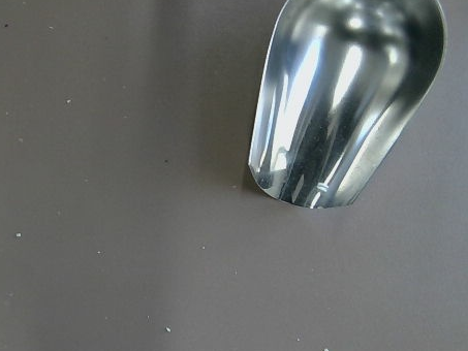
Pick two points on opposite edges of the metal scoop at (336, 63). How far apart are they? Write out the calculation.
True size ≈ 9.4 cm
Opposite edges: (273, 32), (419, 105)
Apparent size = sqrt((419 - 273)^2 + (105 - 32)^2) = 163 px
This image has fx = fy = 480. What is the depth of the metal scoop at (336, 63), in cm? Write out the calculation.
Distance = focal length * true size / apparent size = 480 * 9.4 / 163 = 27.7 cm
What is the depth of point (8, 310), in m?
0.317
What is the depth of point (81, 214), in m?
0.317
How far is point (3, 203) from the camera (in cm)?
32.0
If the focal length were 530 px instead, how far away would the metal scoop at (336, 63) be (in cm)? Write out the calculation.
Distance = focal length * true size / apparent size = 530 * 9.4 / 163 = 30.6 cm
